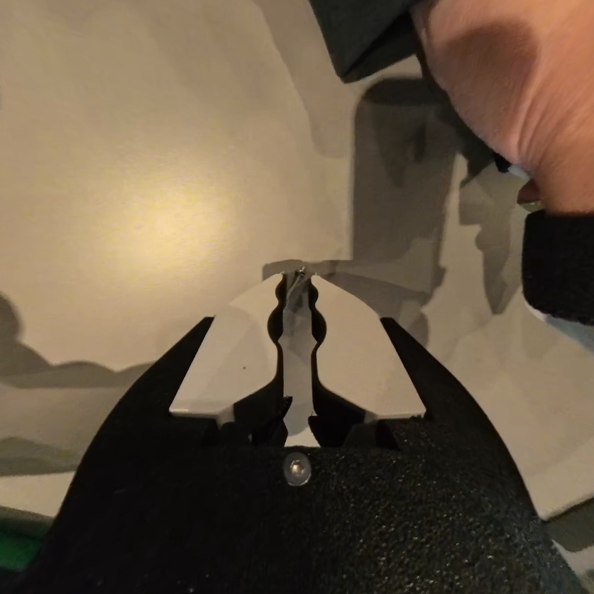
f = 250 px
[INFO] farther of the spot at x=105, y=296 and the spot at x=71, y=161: spot at x=105, y=296
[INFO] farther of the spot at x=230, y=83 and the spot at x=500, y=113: spot at x=230, y=83
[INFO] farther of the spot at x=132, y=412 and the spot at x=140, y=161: spot at x=140, y=161
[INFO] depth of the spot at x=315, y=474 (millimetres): 48
